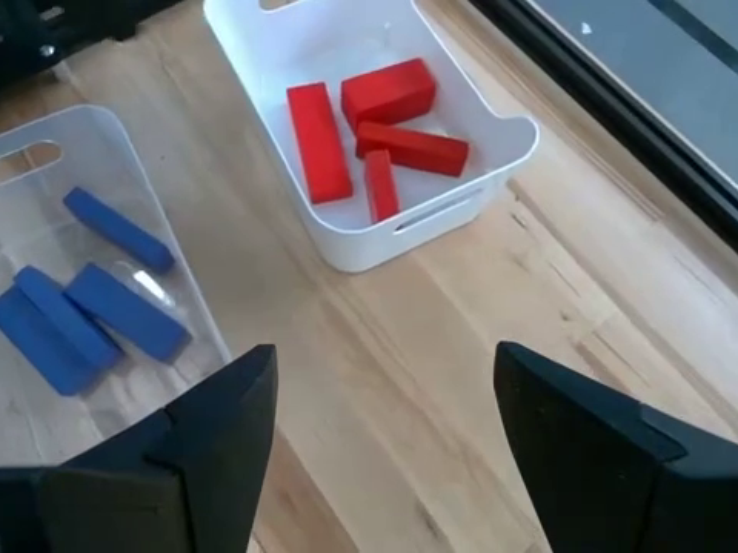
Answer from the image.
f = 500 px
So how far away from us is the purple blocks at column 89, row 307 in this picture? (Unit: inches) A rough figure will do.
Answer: about 11 in
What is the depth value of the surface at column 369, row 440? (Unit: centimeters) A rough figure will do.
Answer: about 30 cm
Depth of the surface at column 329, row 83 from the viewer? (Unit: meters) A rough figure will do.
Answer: about 0.38 m
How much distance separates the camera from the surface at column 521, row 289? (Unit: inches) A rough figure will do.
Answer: about 13 in
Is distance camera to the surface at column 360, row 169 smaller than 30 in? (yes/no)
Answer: yes
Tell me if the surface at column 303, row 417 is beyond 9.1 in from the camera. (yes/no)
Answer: yes
